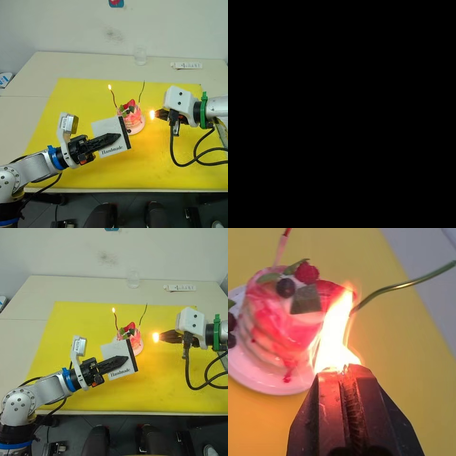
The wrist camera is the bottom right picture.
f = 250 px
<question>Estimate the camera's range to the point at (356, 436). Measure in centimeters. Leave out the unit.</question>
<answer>6.5</answer>
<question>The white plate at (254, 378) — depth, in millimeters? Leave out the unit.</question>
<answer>199</answer>
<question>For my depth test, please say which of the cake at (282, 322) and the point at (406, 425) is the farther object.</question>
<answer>cake at (282, 322)</answer>
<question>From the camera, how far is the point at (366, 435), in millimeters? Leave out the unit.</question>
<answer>62</answer>
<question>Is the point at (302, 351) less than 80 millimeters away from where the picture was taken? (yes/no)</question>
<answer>No</answer>
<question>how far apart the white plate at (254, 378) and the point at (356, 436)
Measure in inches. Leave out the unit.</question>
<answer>6.1</answer>
